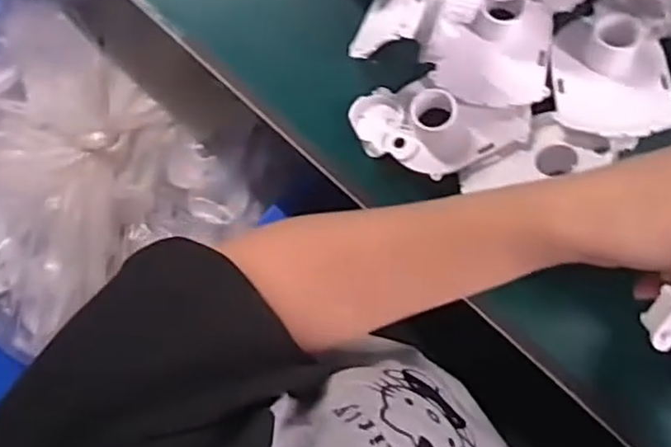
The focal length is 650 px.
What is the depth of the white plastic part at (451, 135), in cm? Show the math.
Endpoints: (358, 97), (524, 143)
Real span ≈ 10.7 cm
Span in the image = sqrt((524 - 358)^2 + (143 - 97)^2) = 172 px
Distance = focal length * real span / span in the image = 650 * 10.7 / 172 = 40.4 cm
